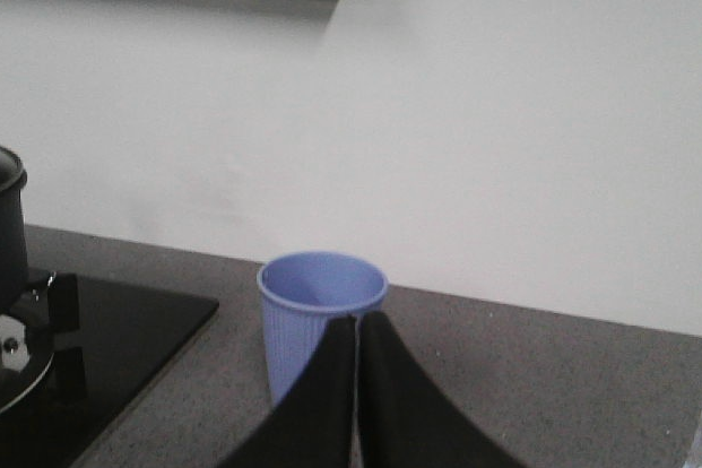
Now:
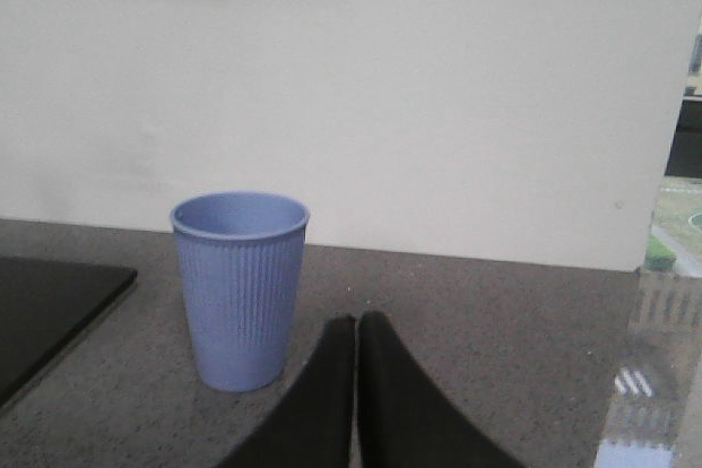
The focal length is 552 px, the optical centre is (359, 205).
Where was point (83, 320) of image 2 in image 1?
[170, 352]
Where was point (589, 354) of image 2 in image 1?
[668, 433]
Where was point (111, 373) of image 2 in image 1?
[195, 410]
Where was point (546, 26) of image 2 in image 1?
[639, 84]
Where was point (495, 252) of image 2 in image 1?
[570, 306]
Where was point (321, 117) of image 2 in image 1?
[400, 160]
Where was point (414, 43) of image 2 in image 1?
[498, 94]
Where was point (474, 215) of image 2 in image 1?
[550, 267]
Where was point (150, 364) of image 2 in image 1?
[231, 403]
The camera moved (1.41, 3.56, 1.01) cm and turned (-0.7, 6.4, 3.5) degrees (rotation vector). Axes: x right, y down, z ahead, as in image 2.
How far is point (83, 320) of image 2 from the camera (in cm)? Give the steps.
Same point in image 1: (170, 352)
Lens distortion: small
Corrected for the turn = (170, 352) rotated by (0.7, -6.4, -3.5) degrees = (109, 365)
Disparity in y = 365 - 320 = 45 px
Pixels from centre = 365 - 205 = 160 px
Depth = (focal length * move down - pixels from centre * move ahead) / disparity = (552 * 3.56 - 160 * 1.01) / 45 = (1965.12 - 161.6) / 45 = 1803.52 / 45 = 40.1 cm
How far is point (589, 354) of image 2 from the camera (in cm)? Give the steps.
Same point in image 1: (668, 433)
Lens distortion: small
Corrected for the turn = (668, 433) rotated by (0.7, -6.4, -3.5) degrees = (602, 397)
Disparity in y = 397 - 354 = 43 px
Pixels from centre = 397 - 205 = 192 px
Depth = (focal length * move down - pixels from centre * move ahead) / disparity = (552 * 3.56 - 192 * 1.01) / 43 = (1965.12 - 193.92) / 43 = 1771.2 / 43 = 41.2 cm
